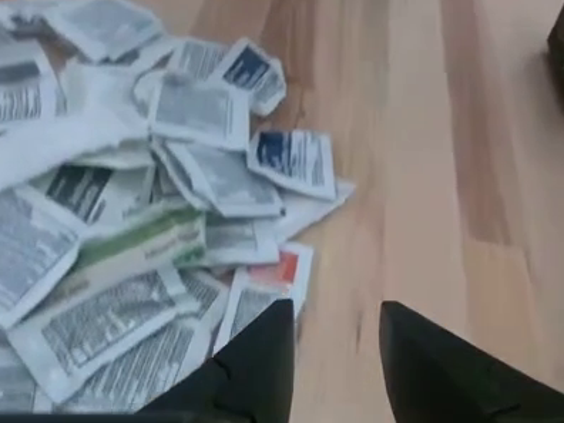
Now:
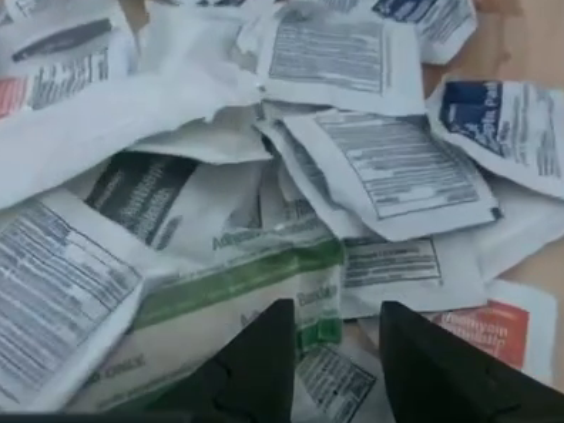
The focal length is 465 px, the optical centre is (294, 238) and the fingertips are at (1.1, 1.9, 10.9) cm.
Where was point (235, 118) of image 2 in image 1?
[134, 143]
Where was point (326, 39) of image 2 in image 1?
[193, 99]
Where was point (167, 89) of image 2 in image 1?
[90, 121]
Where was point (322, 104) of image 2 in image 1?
[188, 140]
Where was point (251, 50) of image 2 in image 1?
[143, 100]
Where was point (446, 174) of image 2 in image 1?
[256, 186]
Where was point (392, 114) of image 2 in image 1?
[230, 149]
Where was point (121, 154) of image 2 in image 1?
[65, 167]
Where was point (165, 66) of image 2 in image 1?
[85, 109]
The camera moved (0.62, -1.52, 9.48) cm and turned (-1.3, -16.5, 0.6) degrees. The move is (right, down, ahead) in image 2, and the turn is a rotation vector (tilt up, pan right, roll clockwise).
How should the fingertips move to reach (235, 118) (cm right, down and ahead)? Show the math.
Same point in image 1: (134, 143)
Lens distortion: small
Without the rotation = (134, 143) rotated by (1.3, 16.5, -0.6) degrees = (272, 138)
Disparity in x = 272 − 235 = 37 px
Pixels from centre = 272 − 294 = -22 px
Depth = (focal length × move right − pixels from centre × move ahead) ÷ disparity = (465 × 0.62 − (-22) × 9.48) ÷ 37 = (288.3 − (-208.56)) ÷ 37 = 496.86 ÷ 37 = 13.4 cm
Right of the camera = (x − centre x) × depth ÷ focal length = (235 − 294) × 13.4 ÷ 465 = -1.7 cm
Down from the camera = (y − centre y) × depth ÷ focal length = (118 − 238) × 13.4 ÷ 465 = -3.5 cm
Offset = (right, down, depth) − fingertips = (-1.7, -3.5, 13.4) − (1.1, 1.9, 10.9) = (-2.8, -5.4, 2.5) cm
Between the fingers? no
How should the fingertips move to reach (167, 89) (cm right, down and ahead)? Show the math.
Same point in image 1: (90, 121)
Lens distortion: small
Without the rotation = (90, 121) rotated by (1.3, 16.5, -0.6) degrees = (234, 121)
Disparity in x = 234 − 167 = 67 px
Pixels from centre = 234 − 294 = -60 px
Depth = (focal length × move right − pixels from centre × move ahead) ÷ disparity = (465 × 0.62 − (-60) × 9.48) ÷ 67 = (288.3 − (-568.8)) ÷ 67 = 857.1 ÷ 67 = 12.8 cm
Right of the camera = (x − centre x) × depth ÷ focal length = (167 − 294) × 12.8 ÷ 465 = -3.5 cm
Down from the camera = (y − centre y) × depth ÷ focal length = (89 − 238) × 12.8 ÷ 465 = -4.1 cm
Offset = (right, down, depth) − fingertips = (-3.5, -4.1, 12.8) − (1.1, 1.9, 10.9) = (-4.6, -6.0, 1.9) cm
Between the fingers? no
